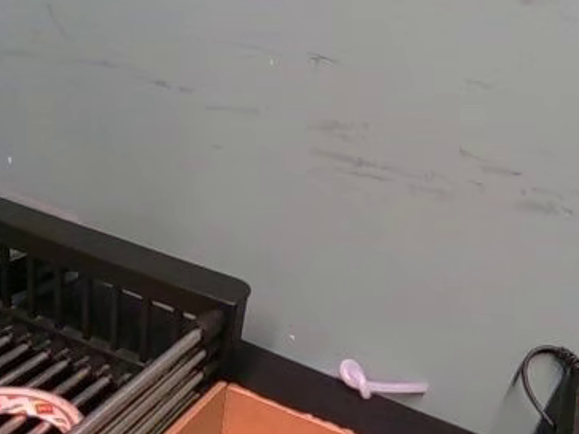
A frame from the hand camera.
1. depth from camera for pixel [535, 10]
A. 68.1 centimetres
B. 35.1 centimetres
B.
2. depth from camera for pixel [225, 355]
A. 24.8 centimetres
B. 37.4 centimetres
C. 16.4 centimetres
B.
3. depth from camera for pixel [201, 417]
A. 51.3 centimetres
B. 34.6 centimetres
B.
4. depth from camera for pixel [519, 345]
A. 20.3 centimetres
B. 39.8 centimetres
C. 78.3 centimetres
D. 153.9 centimetres
B.
5. depth from camera for pixel [142, 116]
A. 82.7 centimetres
B. 49.2 centimetres
C. 29.3 centimetres
B.
